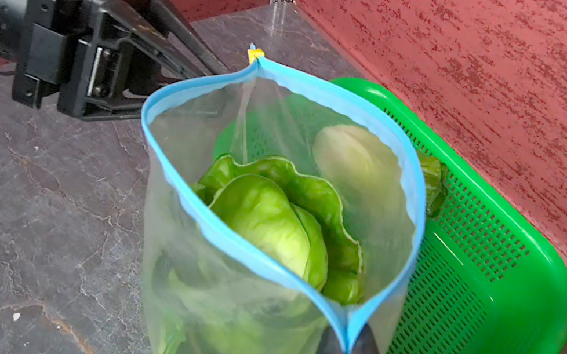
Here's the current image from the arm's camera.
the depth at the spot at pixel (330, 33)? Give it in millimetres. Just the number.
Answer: 778
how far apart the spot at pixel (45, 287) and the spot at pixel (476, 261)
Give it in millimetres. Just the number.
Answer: 473
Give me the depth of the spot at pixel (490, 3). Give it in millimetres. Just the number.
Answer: 482
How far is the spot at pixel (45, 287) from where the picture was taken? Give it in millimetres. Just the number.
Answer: 428
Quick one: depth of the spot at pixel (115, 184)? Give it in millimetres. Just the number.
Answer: 501
